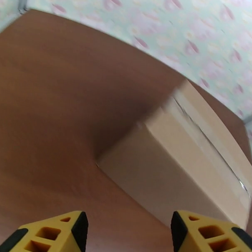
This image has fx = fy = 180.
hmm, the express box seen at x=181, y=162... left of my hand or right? Relative to the end effector, the express box seen at x=181, y=162 falls on the right.
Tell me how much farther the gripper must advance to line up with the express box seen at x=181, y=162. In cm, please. The approach-axis offset between the TCP and the express box seen at x=181, y=162 is 8.7cm.
